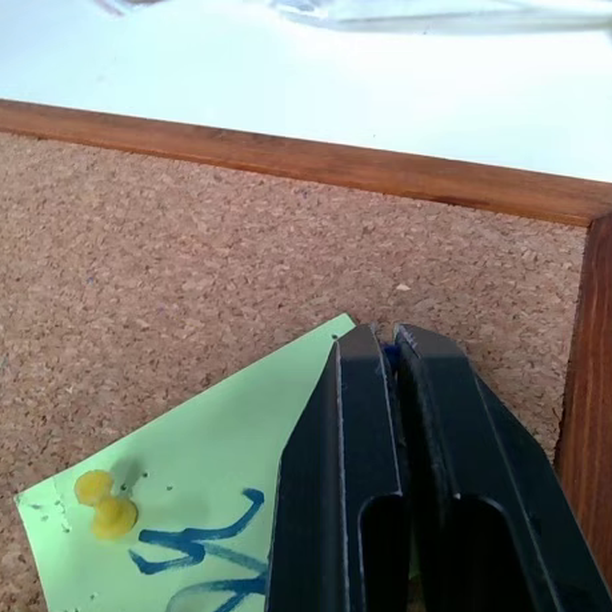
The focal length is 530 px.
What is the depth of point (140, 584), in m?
0.09
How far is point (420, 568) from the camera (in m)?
0.07
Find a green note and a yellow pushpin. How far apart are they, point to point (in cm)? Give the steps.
Green note: at (187, 466), depth ≈ 10.1 cm
Yellow pushpin: at (116, 514), depth ≈ 9.2 cm
Gap across the image ≈ 1.2 cm
Depth gap = 10.1 - 9.2 = 0.9 cm
Total distance = sqrt(gap across the image^2 + depth gap^2) = sqrt(1.2^2 + 0.9^2) = 1.5 cm
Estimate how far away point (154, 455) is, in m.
0.10
